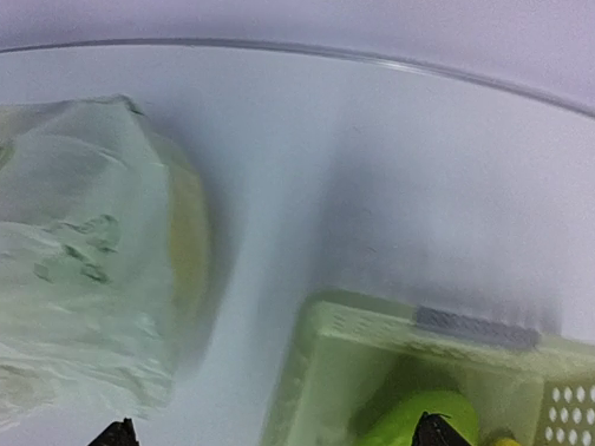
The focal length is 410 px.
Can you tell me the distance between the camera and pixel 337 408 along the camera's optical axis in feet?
0.878

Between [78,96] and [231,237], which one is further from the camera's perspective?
[78,96]

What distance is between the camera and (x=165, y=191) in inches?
9.28

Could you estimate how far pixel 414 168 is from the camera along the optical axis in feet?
1.131

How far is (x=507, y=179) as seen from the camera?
0.336 metres

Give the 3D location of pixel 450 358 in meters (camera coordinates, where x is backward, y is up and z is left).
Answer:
(-0.272, -0.098, -0.113)

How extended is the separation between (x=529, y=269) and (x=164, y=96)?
385 millimetres

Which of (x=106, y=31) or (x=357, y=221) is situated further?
(x=106, y=31)

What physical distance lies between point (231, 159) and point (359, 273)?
0.150 metres

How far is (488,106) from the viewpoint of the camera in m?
0.369

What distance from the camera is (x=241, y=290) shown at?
1.017ft

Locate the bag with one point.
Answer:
(37, 297)

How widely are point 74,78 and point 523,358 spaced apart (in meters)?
0.532

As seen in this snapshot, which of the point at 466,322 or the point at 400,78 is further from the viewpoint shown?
the point at 400,78

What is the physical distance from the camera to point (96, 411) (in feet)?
0.901

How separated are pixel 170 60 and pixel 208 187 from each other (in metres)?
0.176

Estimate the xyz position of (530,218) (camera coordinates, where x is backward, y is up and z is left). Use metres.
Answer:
(-0.320, 0.005, -0.207)

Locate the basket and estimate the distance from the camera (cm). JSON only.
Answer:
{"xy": [308, 380], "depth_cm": 27.9}

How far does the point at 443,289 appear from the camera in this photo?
301 millimetres
